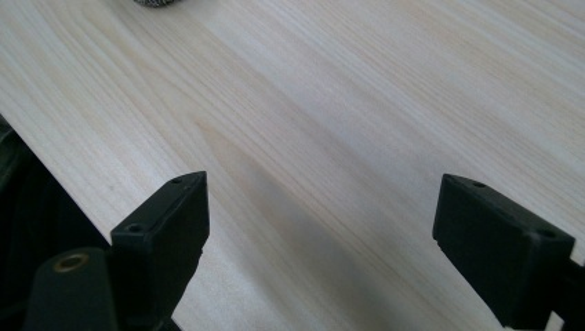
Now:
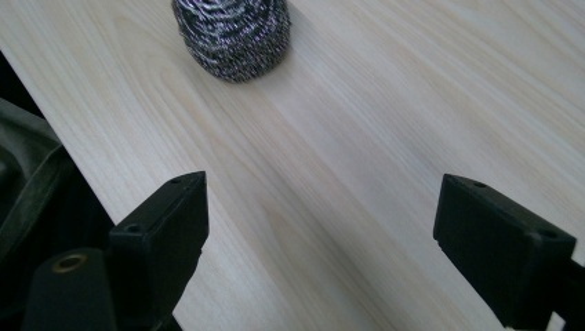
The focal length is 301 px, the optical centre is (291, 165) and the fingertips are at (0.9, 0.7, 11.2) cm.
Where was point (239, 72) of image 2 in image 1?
out of view
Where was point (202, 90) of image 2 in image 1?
[125, 18]
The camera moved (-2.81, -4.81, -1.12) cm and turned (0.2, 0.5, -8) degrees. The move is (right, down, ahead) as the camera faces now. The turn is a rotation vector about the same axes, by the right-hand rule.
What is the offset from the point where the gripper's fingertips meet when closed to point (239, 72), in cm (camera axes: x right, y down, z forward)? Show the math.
Match in image 1: out of view, so can't triangulate
Depth by eye ≈ 15.9 cm
Right of the camera = (x - centre x) * depth / focal length = (239 - 291) * 15.9 / 301 = -2.7 cm
Down from the camera = (y - centre y) * depth / focal length = (72 - 165) * 15.9 / 301 = -4.9 cm
Offset = (right, down, depth) - fingertips = (-2.7, -4.9, 15.9) - (0.9, 0.7, 11.2) = (-3.6, -5.6, 4.7) cm
Between the fingers? no
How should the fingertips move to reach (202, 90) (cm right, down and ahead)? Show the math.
Match in image 1: (125, 18)
Lens distortion: small
With the camera's turn undone = (125, 18) rotated by (-0.2, -0.5, 8) degrees = (144, -3)
Parallax in y = -3 - 90 = -93 px
Pixels from centre = -3 - 165 = -168 px
Depth = (focal length * move down - pixels from centre * move ahead) / parallax = (301 * (-4.81) - (-168) * (-1.12)) / (-93) = (-1447.81 - 188.16) / (-93) = -1635.97 / (-93) = 17.6 cm
Right of the camera = (x - centre x) * depth / focal length = (202 - 291) * 17.6 / 301 = -5.2 cm
Down from the camera = (y - centre y) * depth / focal length = (90 - 165) * 17.6 / 301 = -4.4 cm
Offset = (right, down, depth) - fingertips = (-5.2, -4.4, 17.6) - (0.9, 0.7, 11.2) = (-6.1, -5.1, 6.4) cm
Between the fingers? no
